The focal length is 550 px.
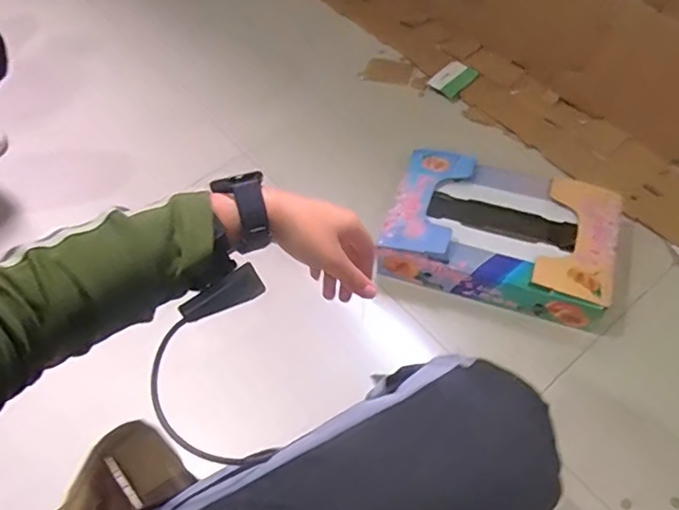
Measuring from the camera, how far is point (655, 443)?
853 millimetres

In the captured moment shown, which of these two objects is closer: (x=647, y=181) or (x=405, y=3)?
(x=647, y=181)

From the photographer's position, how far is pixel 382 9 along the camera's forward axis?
147.8cm

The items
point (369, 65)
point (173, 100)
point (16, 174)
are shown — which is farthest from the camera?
point (173, 100)

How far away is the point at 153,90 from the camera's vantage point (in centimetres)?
147.8

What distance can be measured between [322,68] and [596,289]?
0.880m

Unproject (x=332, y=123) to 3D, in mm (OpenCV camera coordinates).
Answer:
(-18, -343, 1442)

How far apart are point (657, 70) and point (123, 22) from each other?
131.1cm

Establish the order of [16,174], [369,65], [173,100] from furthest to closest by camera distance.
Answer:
[173,100] > [369,65] > [16,174]

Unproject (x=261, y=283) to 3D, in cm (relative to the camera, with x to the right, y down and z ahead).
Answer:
(-6.6, 2.4, 46.6)

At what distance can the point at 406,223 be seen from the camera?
997 mm

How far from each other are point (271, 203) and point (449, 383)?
0.202 metres

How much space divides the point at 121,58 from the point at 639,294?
4.408 ft

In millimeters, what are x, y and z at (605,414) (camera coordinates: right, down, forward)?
(430, 257, 893)

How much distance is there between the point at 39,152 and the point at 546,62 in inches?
46.01

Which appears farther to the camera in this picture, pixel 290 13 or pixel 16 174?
pixel 290 13

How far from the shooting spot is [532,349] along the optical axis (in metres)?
0.965

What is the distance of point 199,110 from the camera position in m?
1.542

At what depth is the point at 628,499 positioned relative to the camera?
82.4 cm

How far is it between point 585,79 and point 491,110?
0.224 metres

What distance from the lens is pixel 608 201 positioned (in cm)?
99.5

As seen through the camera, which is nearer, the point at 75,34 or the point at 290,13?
the point at 75,34

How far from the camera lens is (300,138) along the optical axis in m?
1.477
